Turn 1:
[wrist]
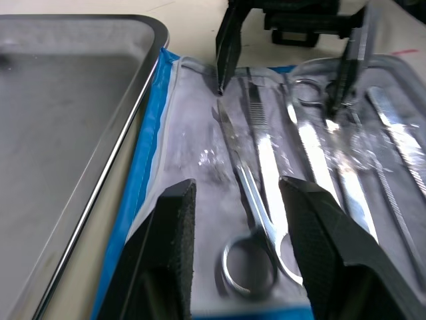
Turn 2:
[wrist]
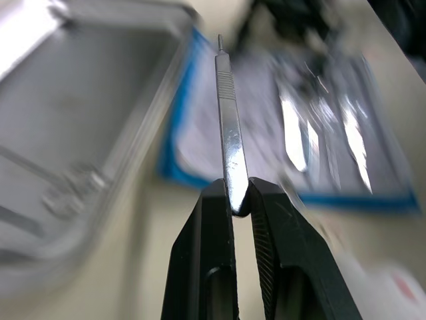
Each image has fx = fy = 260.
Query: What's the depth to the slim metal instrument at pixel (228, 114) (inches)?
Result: ~4.6 inches.
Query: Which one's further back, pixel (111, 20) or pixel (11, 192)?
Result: Pixel (111, 20).
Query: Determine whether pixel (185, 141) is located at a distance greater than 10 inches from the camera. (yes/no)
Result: No.
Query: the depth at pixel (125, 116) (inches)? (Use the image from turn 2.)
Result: ~9.0 inches.
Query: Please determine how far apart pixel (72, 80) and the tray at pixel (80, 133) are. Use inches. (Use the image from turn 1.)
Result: ~2.7 inches.
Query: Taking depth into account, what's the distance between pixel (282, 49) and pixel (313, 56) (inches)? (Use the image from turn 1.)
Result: ~1.0 inches.
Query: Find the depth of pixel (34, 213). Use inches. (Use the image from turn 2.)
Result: ~7.3 inches.
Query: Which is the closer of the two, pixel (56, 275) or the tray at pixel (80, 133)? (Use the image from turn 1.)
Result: Pixel (56, 275).
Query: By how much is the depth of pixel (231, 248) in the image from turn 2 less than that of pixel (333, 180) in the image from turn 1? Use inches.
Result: 2.8 inches.
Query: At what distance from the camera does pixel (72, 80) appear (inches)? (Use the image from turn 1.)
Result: ~8.6 inches.
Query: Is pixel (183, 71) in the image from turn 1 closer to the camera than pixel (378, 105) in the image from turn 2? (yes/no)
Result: Yes.
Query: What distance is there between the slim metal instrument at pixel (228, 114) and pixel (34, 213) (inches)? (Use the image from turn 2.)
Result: ~6.4 inches.
